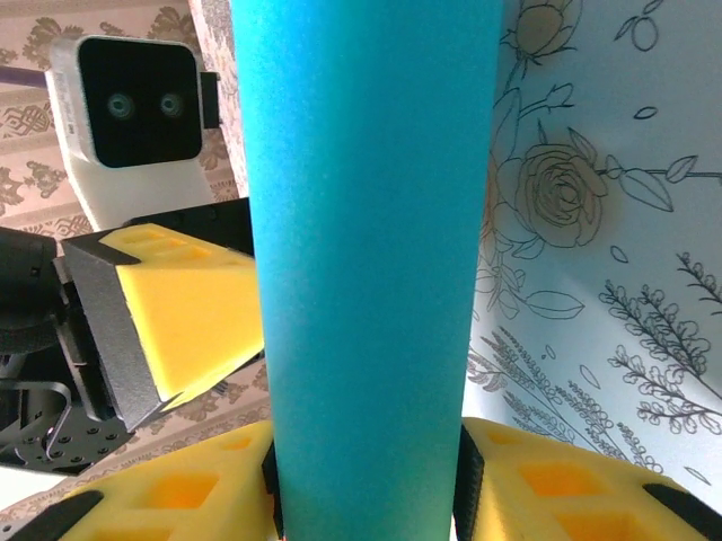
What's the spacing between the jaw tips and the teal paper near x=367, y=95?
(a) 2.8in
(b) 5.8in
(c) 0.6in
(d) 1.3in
(a) 2.8in
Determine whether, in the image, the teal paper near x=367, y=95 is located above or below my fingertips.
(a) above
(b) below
(a) above
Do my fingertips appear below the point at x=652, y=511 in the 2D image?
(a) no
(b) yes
(a) no
